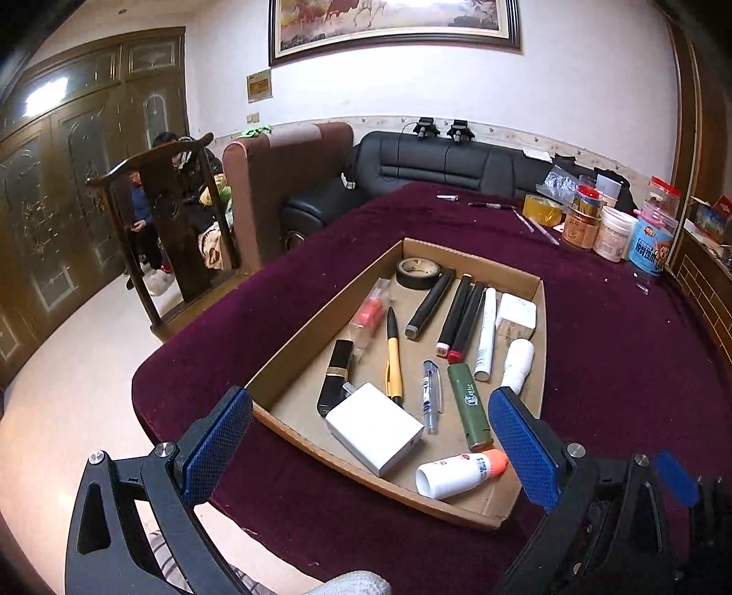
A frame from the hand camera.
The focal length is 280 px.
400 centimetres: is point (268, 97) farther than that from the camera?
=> no
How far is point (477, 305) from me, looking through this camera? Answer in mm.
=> 297 millimetres
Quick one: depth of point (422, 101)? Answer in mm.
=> 1384 millimetres
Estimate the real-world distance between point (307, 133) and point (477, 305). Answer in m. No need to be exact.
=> 1.48 metres
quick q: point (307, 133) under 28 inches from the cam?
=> no
